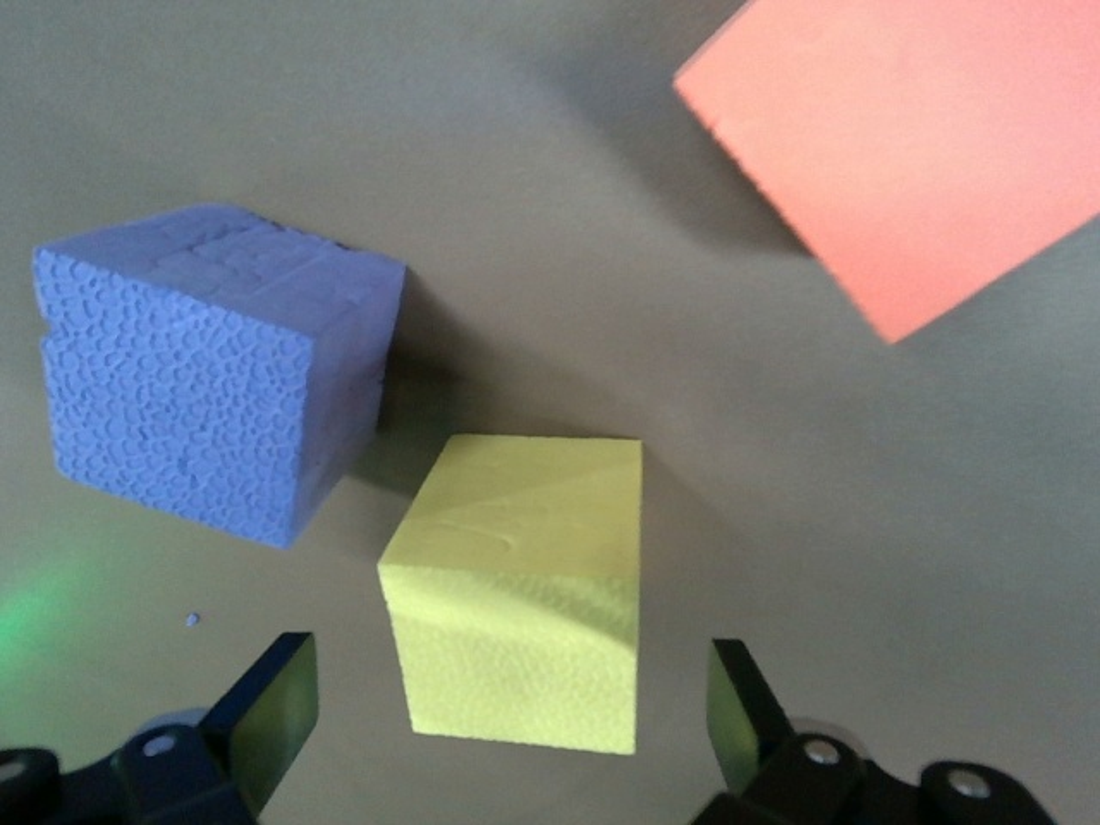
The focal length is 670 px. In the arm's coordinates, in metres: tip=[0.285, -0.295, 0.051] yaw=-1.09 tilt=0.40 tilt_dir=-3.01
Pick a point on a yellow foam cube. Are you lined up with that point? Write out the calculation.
Yellow foam cube: pixel (521, 592)
Where the gripper would land: (513, 671)
Offset right in the image: about 0.004 m
Offset up in the image: about 0.026 m
Image right, in the arm's axes = (cos(yaw), sin(yaw)) = (cos(-1.09), sin(-1.09)) = (0.462, -0.887)
Image up, in the arm's axes = (-sin(yaw), cos(yaw)) = (0.887, 0.462)
Move = offset right * image right + offset up * image up = 0.004 * (0.462, -0.887) + 0.026 * (0.887, 0.462) = (0.025, 0.008) m
New position = tip + move = (0.285, -0.295) + (0.025, 0.008) = (0.310, -0.287) m
Length of the move = sqrt(0.025^2 + 0.008^2) = 0.026 m
Lined up (within 0.02 m)? 0.026 >= 0.02, so no
